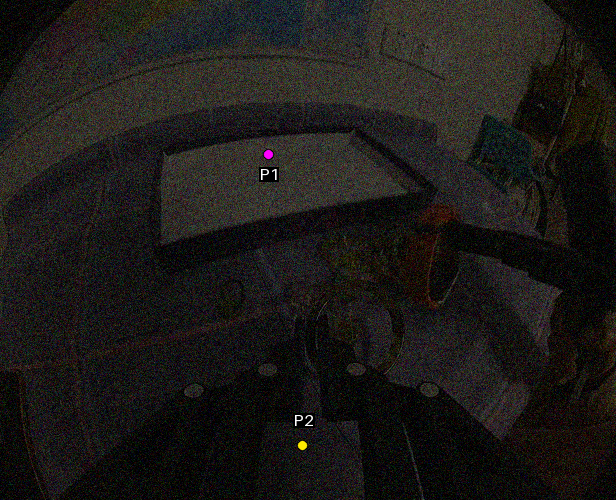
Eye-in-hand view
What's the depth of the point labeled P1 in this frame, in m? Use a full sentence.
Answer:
The point labeled P1 appears at a camera distance of 0.288m.
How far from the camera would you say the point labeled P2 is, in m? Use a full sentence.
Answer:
Measured from the camera, the point labeled P2 is 0.105m away.
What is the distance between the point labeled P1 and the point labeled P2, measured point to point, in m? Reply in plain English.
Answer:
Straight-line distance, the point labeled P1 to the point labeled P2: 0.315m.
